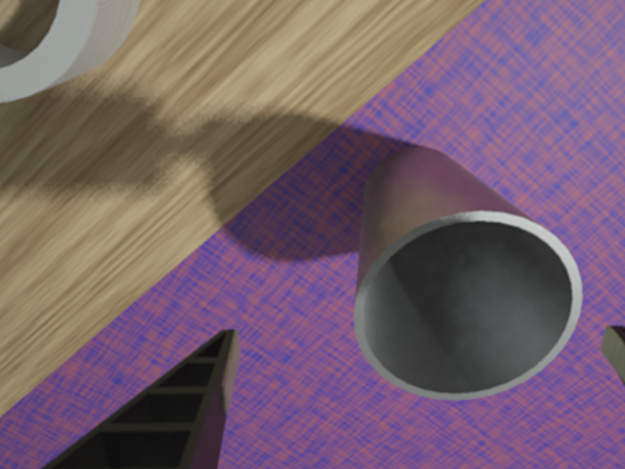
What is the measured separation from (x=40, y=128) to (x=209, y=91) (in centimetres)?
8.4

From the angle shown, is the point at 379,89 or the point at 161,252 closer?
the point at 379,89

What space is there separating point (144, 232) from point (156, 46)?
0.095m

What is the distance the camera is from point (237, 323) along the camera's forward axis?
0.964ft

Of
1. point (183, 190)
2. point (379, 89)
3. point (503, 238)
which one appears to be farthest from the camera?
point (183, 190)

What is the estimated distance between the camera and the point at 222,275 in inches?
11.00

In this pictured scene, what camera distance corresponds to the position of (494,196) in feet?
0.562

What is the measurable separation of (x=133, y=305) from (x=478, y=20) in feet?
0.752

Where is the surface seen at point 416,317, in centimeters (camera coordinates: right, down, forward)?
(4.4, 3.5, 21.4)

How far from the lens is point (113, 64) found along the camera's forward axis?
0.752 feet

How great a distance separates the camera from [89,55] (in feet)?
0.638

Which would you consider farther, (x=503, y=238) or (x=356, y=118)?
(x=356, y=118)

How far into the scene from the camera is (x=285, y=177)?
253 millimetres

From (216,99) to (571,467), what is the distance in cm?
32.8

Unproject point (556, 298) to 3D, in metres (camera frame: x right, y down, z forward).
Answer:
(0.084, 0.022, 0.174)

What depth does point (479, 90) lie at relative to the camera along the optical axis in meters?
0.232

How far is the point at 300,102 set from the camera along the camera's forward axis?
0.236 m
